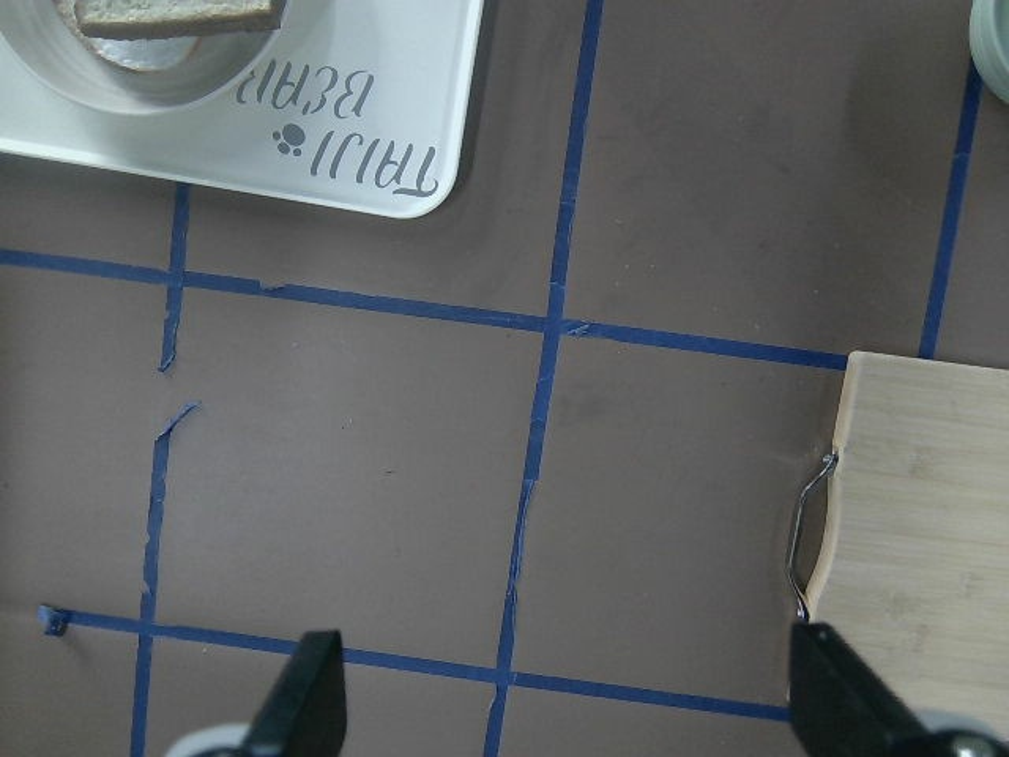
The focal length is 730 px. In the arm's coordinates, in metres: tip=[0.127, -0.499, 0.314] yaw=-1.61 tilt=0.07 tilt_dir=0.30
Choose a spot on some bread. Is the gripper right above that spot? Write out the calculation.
Bread: pixel (117, 22)
Going straight down, the gripper lands at: (540, 447)
Gap right in the image ~ -0.229 m
Gap up in the image ~ 0.249 m
Image right, in the arm's axes = (cos(yaw), sin(yaw)) = (cos(-1.61), sin(-1.61)) = (-0.039, -0.999)
Image up, in the arm's axes = (-sin(yaw), cos(yaw)) = (0.999, -0.039)
Move = gap right * image right + gap up * image up = -0.229 * (-0.039, -0.999) + 0.249 * (0.999, -0.039) = (0.258, 0.219) m
Goal = tip + move = (0.127, -0.499) + (0.258, 0.219) = (0.385, -0.280) m
Distance to move = sqrt(0.258**2 + 0.219**2) = 0.338 m
Lined up (within 0.02 m)? 0.338 >= 0.02, so no
